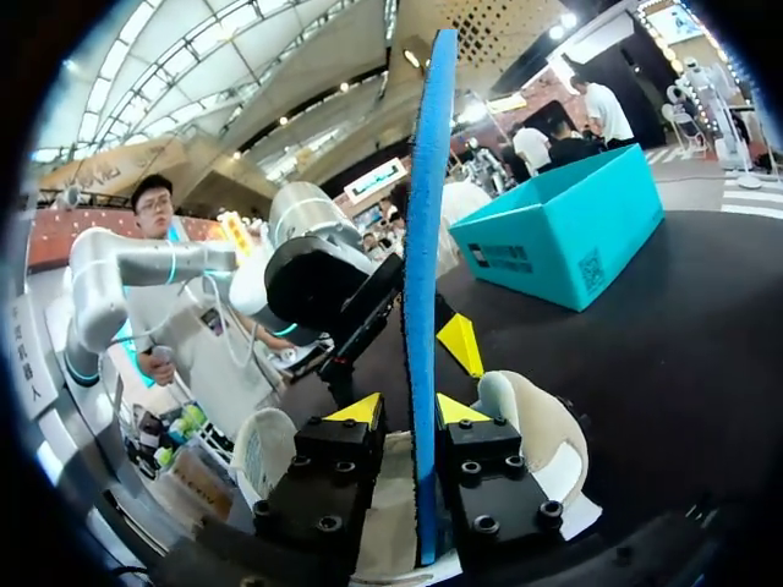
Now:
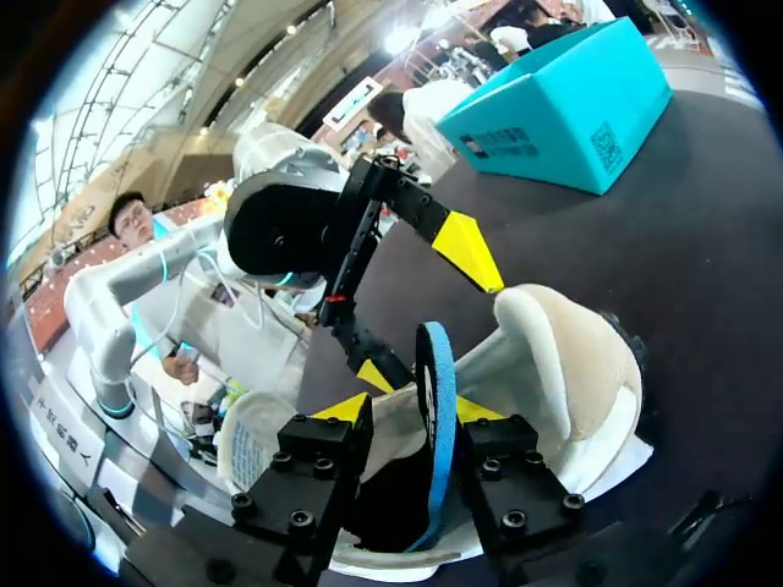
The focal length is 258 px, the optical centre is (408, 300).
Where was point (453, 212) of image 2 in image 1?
[457, 313]
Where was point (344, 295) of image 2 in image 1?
[346, 359]
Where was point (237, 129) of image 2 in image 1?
[266, 167]
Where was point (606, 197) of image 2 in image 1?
[583, 314]
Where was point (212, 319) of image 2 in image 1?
[194, 339]
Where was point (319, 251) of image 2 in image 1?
[337, 317]
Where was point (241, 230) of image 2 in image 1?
[290, 278]
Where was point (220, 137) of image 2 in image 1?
[248, 168]
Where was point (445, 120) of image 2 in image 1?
[459, 226]
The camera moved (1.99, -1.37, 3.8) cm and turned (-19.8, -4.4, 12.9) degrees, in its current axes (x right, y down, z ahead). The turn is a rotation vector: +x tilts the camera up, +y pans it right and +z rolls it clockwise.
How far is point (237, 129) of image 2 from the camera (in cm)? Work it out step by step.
Match in image 1: (266, 167)
Lens distortion: too large to triangulate
Estimated depth: about 408.9 cm
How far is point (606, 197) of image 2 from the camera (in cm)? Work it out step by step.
Match in image 1: (583, 314)
Lens distortion: too large to triangulate
Estimated depth: about 19.3 cm
